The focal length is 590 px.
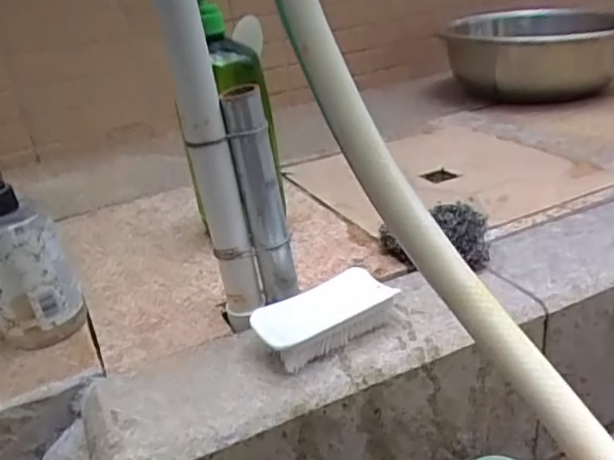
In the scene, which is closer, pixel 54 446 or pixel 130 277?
pixel 54 446

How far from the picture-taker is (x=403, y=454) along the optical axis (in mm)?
488

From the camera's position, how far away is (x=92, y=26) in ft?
3.025

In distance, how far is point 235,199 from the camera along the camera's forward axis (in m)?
0.488

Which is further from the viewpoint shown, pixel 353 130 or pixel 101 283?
pixel 101 283

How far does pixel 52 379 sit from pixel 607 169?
66.7 centimetres

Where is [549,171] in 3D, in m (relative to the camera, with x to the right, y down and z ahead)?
(0.314, -0.076, 0.756)

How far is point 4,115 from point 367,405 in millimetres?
839

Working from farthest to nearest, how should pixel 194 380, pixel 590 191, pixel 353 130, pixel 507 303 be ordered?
pixel 590 191, pixel 507 303, pixel 194 380, pixel 353 130

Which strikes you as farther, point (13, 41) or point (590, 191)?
point (13, 41)

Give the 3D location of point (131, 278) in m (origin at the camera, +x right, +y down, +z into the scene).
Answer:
(-0.182, 0.051, 0.622)

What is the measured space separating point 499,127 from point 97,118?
2.191 feet

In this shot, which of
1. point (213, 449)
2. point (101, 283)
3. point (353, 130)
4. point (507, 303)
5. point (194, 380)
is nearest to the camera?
point (353, 130)

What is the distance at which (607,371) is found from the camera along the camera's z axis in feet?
1.874

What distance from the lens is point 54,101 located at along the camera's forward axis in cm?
99.3

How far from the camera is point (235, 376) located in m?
0.461

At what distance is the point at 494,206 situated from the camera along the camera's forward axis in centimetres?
68.1

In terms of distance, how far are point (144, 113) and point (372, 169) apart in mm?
856

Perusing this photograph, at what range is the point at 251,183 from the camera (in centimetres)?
48.6

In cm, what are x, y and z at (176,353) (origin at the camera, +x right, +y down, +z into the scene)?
(-11.0, 10.5, 50.1)

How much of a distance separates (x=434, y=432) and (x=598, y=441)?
0.303 metres

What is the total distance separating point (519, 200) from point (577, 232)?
87mm

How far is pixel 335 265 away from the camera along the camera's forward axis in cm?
59.7
